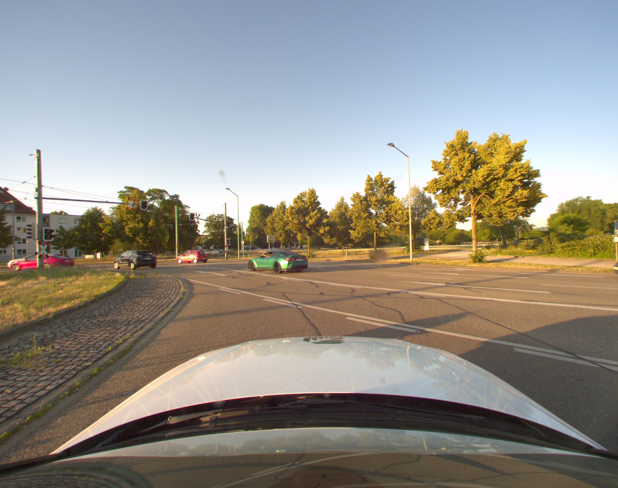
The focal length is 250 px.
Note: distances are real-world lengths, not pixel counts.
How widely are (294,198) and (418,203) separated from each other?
53.1ft

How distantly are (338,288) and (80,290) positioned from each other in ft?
27.8

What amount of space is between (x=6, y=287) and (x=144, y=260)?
1057 cm

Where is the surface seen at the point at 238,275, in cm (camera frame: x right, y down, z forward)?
(-387, 175, 1391)

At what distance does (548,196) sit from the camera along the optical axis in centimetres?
1655

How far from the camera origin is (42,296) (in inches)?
293

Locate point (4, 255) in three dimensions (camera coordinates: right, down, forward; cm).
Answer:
(-7284, 275, 6301)

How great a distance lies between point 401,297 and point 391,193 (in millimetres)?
21939

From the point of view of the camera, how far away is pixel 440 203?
65.9 ft

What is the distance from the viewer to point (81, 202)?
823 inches

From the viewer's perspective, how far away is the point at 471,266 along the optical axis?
16606 mm

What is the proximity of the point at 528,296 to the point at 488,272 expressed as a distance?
23.9ft

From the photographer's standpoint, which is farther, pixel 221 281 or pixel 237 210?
pixel 237 210

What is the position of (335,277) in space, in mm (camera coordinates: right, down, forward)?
(1350, 1645, 12185)

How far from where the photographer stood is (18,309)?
603cm

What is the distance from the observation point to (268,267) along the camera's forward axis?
15581mm

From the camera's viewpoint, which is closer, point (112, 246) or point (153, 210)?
point (153, 210)

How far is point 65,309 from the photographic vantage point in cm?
591

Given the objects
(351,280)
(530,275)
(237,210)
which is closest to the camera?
(351,280)

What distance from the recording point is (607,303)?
584 cm

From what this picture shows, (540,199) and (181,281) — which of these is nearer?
(181,281)

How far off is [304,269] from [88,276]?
10918mm

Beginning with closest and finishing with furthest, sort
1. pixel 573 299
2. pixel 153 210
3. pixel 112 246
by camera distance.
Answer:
pixel 573 299
pixel 153 210
pixel 112 246
